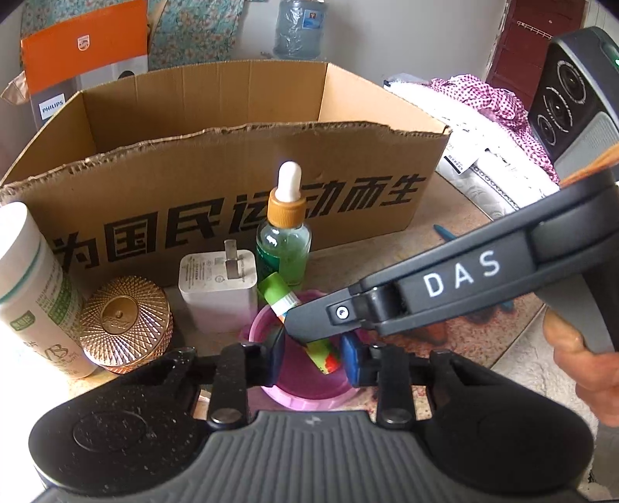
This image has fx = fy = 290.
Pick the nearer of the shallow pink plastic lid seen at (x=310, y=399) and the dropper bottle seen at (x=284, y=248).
It looks like the shallow pink plastic lid is nearer.
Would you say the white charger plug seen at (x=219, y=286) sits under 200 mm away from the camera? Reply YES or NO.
YES
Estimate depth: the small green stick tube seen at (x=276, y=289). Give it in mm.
161 mm.
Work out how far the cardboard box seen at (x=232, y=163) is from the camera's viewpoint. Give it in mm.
Looks like 142 mm.
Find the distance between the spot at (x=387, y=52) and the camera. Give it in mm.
Roughly 1617 mm.
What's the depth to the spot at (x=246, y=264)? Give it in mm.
Estimated at 159 mm.
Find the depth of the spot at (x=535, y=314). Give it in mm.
The spot at (x=535, y=314) sits about 231 mm away.
